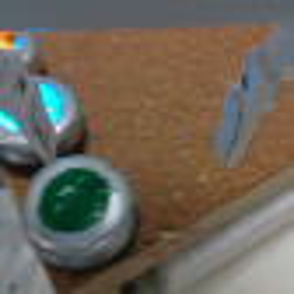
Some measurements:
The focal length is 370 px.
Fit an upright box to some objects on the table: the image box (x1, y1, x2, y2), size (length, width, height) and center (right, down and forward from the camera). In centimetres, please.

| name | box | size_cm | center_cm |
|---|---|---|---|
| round silver button | [21, 154, 133, 270] | [6.6, 6.3, 4.2] | [-4.2, 4.0, 23.0] |

